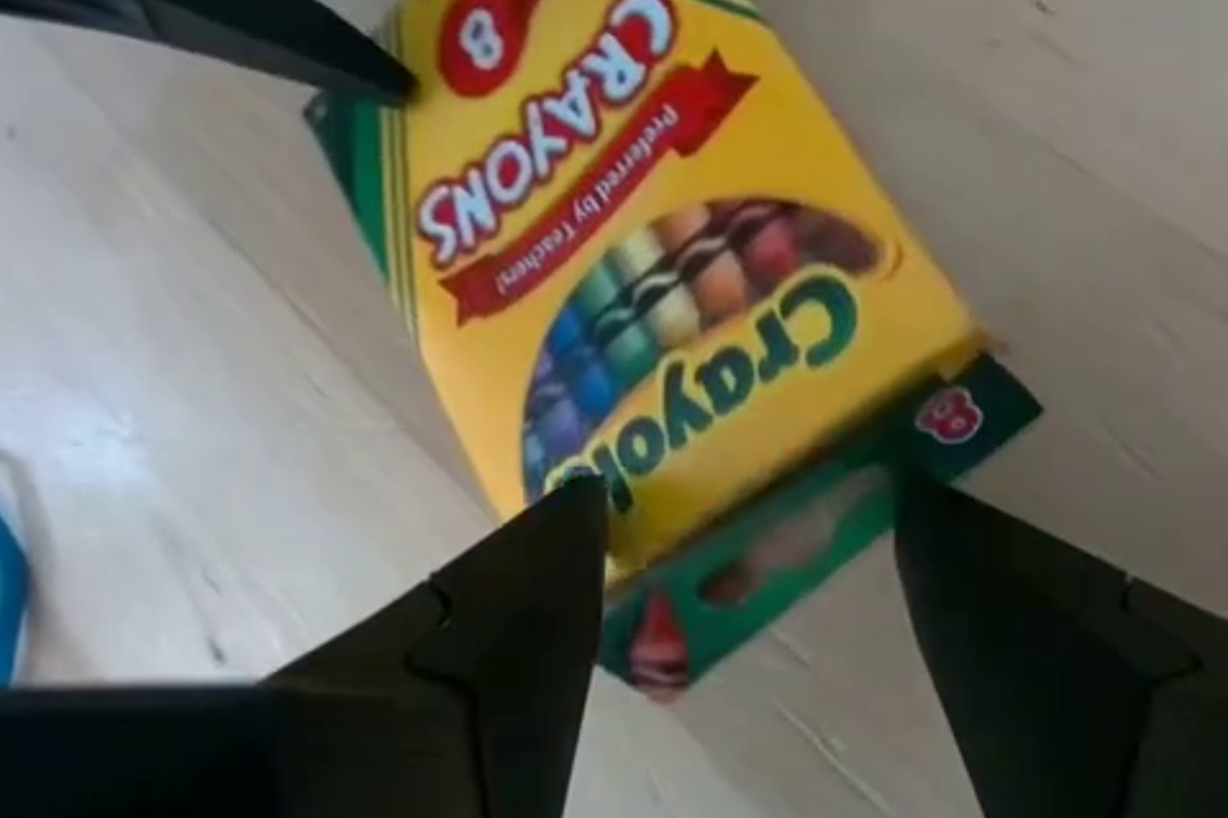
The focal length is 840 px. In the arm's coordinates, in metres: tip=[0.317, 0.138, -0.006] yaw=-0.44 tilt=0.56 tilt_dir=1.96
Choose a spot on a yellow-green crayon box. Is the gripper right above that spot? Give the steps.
Yellow-green crayon box: at (696, 324)
Going straight down, the gripper lands at: (764, 511)
Offset right in the picture ≈ -0.007 m
Offset up in the picture ≈ 0.024 m
Picture right, in the arm's axes = (cos(yaw), sin(yaw)) = (cos(-0.44), sin(-0.44)) = (0.905, -0.426)
Picture up, in the arm's axes = (-sin(yaw), cos(yaw)) = (0.426, 0.905)
Move = offset right · picture right + offset up · picture up = -0.007 · (0.905, -0.426) + 0.024 · (0.426, 0.905) = (0.004, 0.025) m
Goal = tip + move = (0.317, 0.138) + (0.004, 0.025) = (0.321, 0.163) m
Length of the move = √(0.004² + 0.025²) = 0.025 m
Lined up (within 0.02 m)? 0.025 ≥ 0.02, so no
